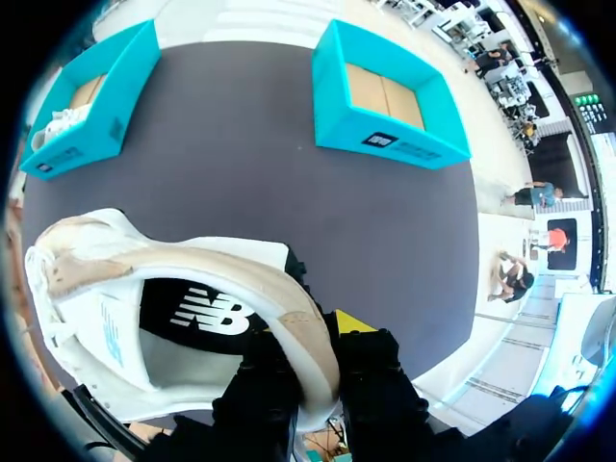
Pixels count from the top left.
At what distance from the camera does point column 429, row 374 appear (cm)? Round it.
166
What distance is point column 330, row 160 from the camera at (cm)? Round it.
38
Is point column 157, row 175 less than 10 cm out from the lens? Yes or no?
No
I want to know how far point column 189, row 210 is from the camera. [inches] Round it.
11
